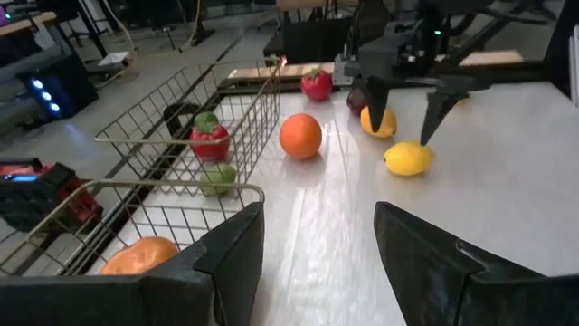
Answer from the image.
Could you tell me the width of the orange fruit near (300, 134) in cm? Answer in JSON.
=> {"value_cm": 6.8}
